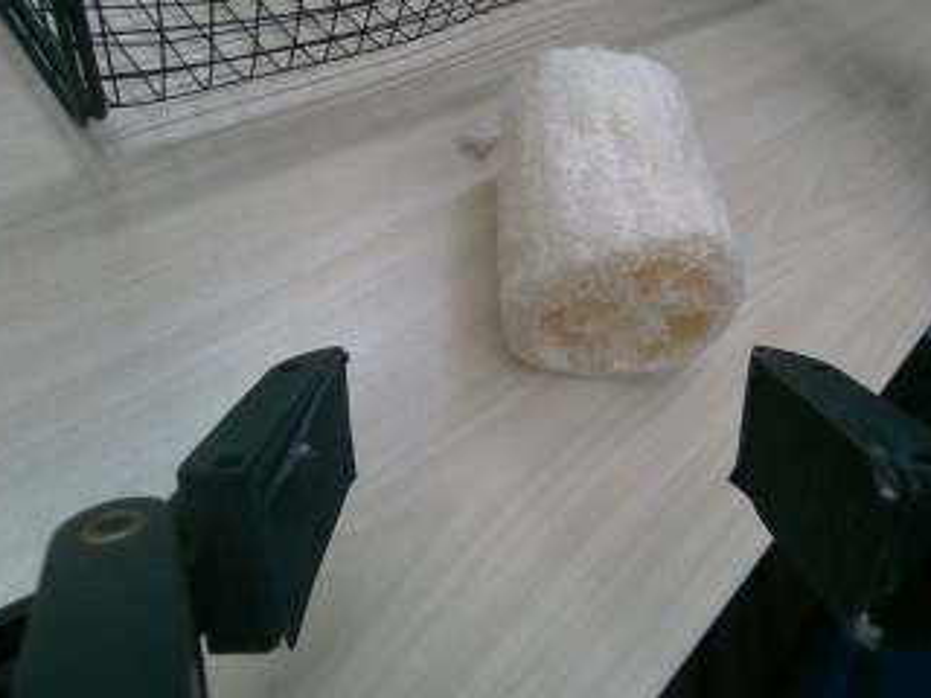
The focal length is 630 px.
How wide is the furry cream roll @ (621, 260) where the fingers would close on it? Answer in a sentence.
A gripper closing on the furry cream roll @ (621, 260) needs an opening of about 58 mm.
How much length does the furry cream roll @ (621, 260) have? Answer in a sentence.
Tip to tip, the furry cream roll @ (621, 260) measures about 90 mm.
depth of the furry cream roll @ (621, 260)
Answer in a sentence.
The scene depth at the furry cream roll @ (621, 260) is 143 mm.
